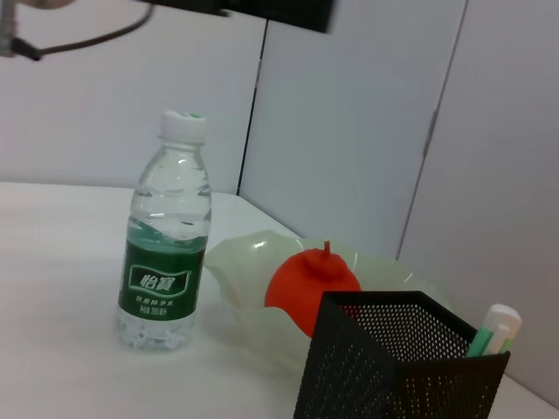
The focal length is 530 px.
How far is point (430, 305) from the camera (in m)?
0.316
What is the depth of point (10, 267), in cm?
49.2
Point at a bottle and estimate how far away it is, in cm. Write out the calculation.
Pixel: (167, 248)
Edges: (147, 350), (187, 114)
Apparent size = √((187 - 147)² + (350 - 114)²) = 239 px
Physical size ≈ 17.9 cm
Distance = focal length · physical size / apparent size = 530 · 17.9 / 239 = 39.7 cm
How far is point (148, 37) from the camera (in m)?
0.774
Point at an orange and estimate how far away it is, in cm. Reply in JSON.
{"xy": [314, 283], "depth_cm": 45.9}
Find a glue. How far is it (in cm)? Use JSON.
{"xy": [495, 328], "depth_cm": 26.0}
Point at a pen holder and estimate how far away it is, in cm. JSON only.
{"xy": [389, 367], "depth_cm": 23.7}
